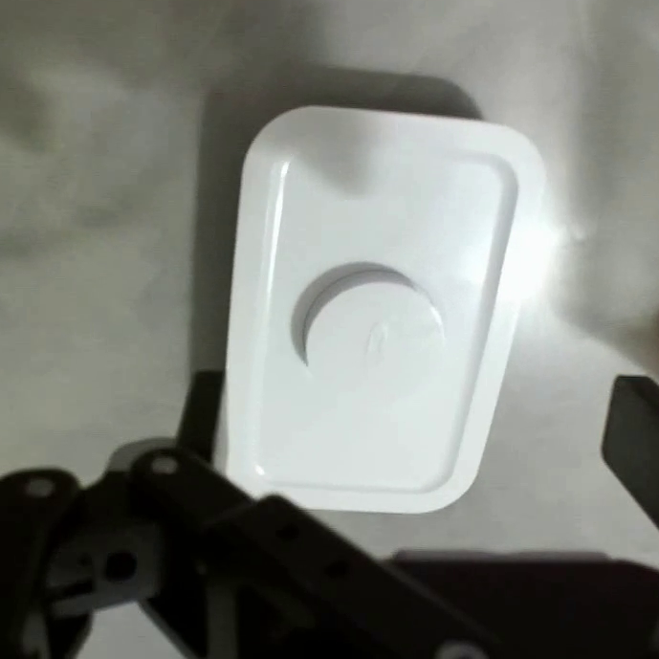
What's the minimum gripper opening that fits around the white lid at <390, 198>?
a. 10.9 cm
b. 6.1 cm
a
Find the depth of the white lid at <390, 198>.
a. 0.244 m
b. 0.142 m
a
